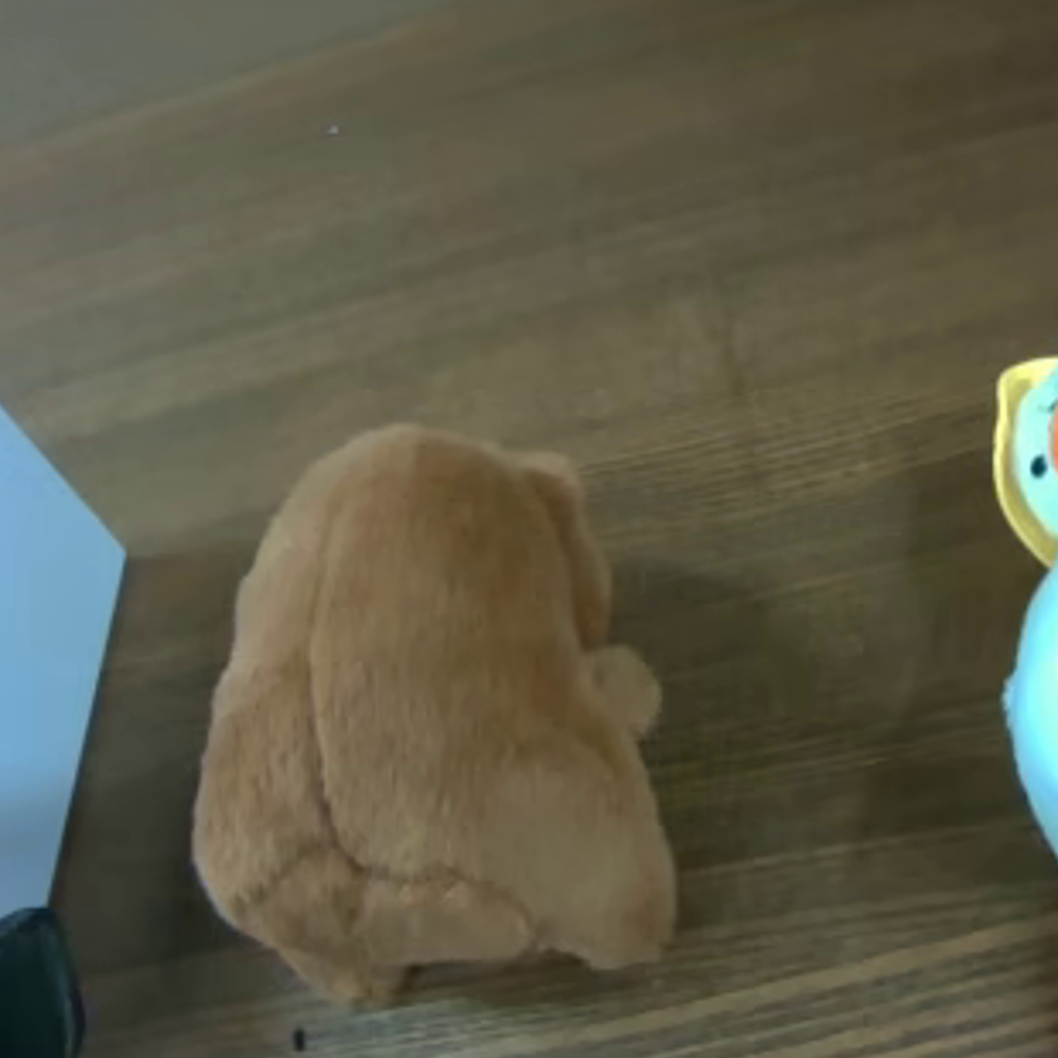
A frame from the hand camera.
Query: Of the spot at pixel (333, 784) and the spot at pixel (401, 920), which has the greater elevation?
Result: the spot at pixel (333, 784)
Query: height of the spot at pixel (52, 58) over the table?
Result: approximately 0.032 m
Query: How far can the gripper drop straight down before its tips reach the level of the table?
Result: approximately 0.124 m
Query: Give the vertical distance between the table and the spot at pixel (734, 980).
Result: approximately 0.000 m
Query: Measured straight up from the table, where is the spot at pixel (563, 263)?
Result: approximately 0.000 m
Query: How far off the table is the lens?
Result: approximately 0.217 m
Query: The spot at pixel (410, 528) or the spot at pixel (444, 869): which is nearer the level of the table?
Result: the spot at pixel (444, 869)
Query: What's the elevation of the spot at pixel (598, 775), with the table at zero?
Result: approximately 0.056 m
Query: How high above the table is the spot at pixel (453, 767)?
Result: approximately 0.068 m
